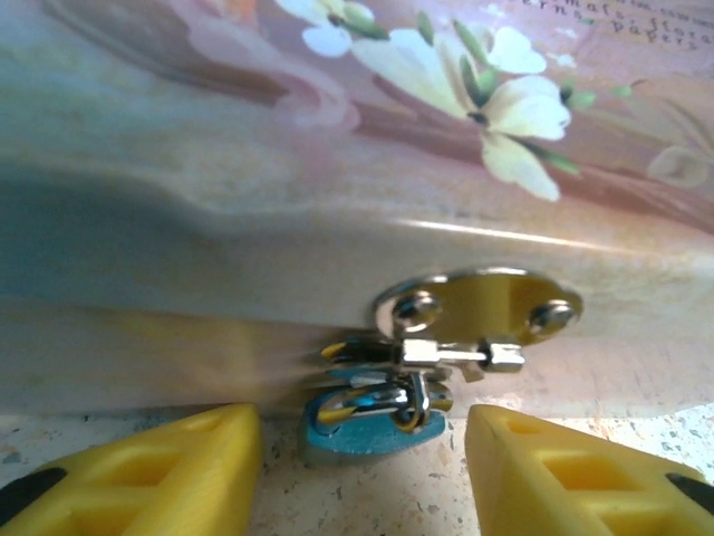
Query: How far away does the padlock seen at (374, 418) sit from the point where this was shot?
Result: I'd say 9.0 cm.
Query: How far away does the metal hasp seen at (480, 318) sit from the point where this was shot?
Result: I'd say 6.4 cm.
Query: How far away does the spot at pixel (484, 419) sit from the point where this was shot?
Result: I'd say 8.2 cm.
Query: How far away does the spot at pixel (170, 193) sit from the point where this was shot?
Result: I'd say 4.6 cm.
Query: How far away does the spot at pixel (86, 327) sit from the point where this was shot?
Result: I'd say 6.5 cm.
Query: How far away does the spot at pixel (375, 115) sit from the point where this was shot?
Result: I'd say 6.0 cm.
